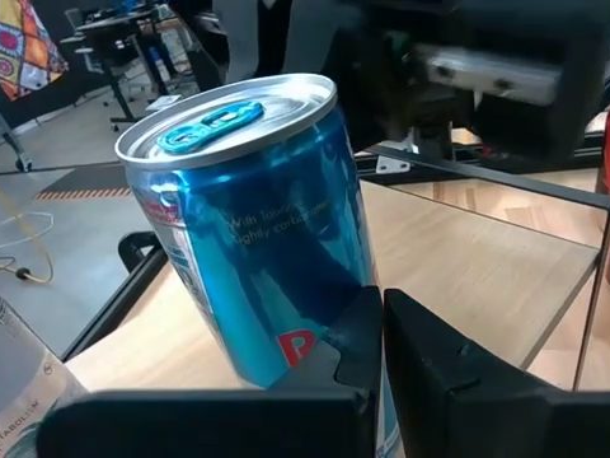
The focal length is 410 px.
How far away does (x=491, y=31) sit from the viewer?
0.376 feet

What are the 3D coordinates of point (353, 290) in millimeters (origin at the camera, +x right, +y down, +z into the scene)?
(13, 16, 104)

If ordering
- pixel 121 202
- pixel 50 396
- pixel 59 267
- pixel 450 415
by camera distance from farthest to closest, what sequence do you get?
1. pixel 121 202
2. pixel 59 267
3. pixel 50 396
4. pixel 450 415

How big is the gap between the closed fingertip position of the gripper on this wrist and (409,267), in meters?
0.137

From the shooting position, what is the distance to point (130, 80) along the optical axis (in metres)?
4.567

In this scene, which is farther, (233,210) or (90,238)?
(90,238)

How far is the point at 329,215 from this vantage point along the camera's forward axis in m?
0.093

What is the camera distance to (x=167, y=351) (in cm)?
23.3

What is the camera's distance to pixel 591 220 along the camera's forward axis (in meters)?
0.439

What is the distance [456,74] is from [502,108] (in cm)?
2.4

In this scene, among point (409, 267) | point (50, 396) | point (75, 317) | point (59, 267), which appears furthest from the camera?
point (59, 267)

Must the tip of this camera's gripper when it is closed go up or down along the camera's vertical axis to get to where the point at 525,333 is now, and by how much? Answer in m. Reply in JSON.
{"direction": "down", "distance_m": 0.029}

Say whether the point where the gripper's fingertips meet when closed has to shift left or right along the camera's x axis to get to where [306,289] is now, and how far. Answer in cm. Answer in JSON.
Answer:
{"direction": "left", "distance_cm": 2.0}

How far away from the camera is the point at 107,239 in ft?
8.291

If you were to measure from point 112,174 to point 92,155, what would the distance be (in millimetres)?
643

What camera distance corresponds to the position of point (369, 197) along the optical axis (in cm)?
31.5

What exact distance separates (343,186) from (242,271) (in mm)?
30

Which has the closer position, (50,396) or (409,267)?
(50,396)

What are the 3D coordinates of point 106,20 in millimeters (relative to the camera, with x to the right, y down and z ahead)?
(-1650, -1737, 3598)

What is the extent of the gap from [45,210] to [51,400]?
339.6 centimetres

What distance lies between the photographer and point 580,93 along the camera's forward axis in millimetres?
101

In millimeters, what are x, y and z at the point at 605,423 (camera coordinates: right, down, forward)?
(26, 17, 32)

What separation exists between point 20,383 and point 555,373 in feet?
1.115

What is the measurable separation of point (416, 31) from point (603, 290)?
1.149 feet

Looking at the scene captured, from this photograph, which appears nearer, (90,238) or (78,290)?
(78,290)

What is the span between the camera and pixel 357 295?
3.88 inches

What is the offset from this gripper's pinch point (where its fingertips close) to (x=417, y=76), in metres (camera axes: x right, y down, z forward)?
(0.018, -0.072, 0.031)
